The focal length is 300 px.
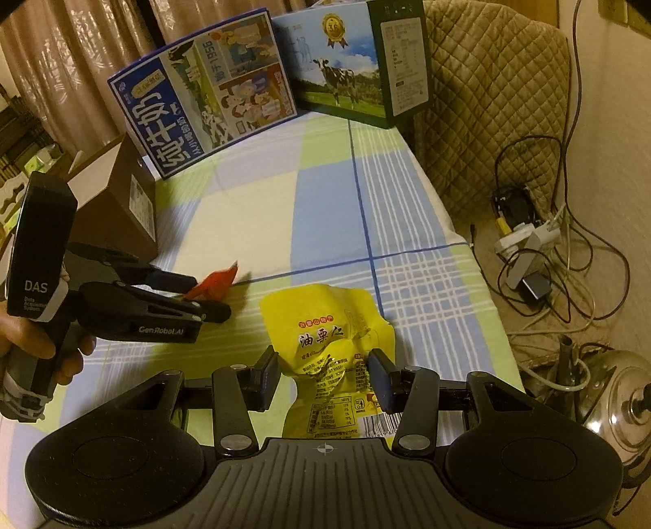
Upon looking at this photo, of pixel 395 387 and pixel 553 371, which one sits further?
pixel 553 371

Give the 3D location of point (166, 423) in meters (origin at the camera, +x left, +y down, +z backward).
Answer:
(0.037, 0.033, -0.059)

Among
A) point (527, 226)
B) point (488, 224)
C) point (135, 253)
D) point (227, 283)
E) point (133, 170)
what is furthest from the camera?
point (488, 224)

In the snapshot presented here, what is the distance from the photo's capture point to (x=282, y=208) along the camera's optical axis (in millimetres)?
344

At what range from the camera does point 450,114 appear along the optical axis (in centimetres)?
49.5

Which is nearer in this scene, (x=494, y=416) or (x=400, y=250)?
(x=494, y=416)

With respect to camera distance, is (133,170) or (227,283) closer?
(227,283)

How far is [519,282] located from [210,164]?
62.5cm

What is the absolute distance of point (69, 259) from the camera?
0.565 ft

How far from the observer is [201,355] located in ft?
0.818

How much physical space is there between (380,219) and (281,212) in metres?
0.113

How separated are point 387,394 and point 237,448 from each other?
6.0 cm

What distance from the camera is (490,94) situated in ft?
1.540

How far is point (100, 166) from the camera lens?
40.8 centimetres

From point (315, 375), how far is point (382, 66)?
0.394 m

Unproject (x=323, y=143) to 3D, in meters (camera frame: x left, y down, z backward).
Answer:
(0.003, -0.204, -0.419)

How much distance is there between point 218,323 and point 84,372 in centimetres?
19.9

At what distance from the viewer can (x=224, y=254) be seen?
0.320m

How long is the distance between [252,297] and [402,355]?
0.143 meters

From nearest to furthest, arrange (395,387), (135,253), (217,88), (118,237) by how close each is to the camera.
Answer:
(395,387) < (118,237) < (135,253) < (217,88)

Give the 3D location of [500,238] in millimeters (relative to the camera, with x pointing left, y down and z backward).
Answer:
(-407, -101, -621)

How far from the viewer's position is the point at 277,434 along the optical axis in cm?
19.4

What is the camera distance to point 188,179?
0.451m
